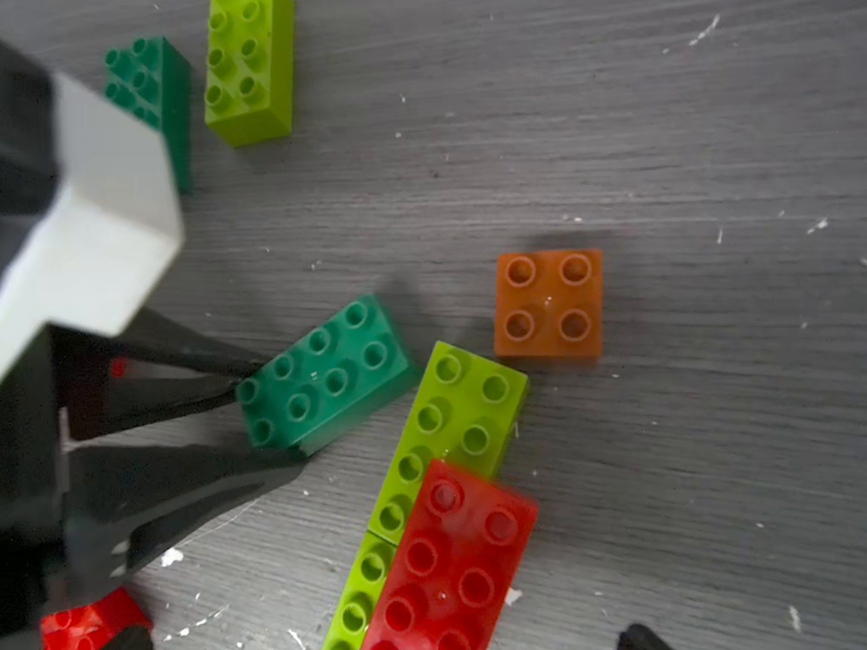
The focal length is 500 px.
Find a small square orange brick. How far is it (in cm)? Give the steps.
Location: (549, 304)
Edge pixels: (549, 251), (549, 358)
Apparent size = 358 - 251 = 107 px
Real size ≈ 3.2 cm
Distance = focal length * real size / apparent size = 500 * 3.2 / 107 = 15.0 cm
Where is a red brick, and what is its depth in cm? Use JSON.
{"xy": [446, 592], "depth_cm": 13.3}
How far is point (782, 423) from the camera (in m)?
0.148
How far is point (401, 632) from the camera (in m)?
0.134
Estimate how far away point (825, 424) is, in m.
0.145
